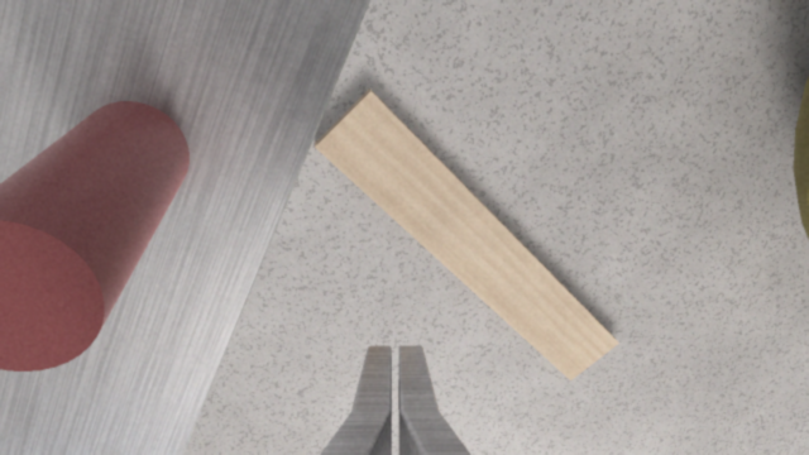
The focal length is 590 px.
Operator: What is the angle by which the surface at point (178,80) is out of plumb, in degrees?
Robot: 90
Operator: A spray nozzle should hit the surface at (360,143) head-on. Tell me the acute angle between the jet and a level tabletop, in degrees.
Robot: 90
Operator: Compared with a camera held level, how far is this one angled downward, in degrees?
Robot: 63
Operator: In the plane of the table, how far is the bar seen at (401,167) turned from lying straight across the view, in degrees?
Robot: 47
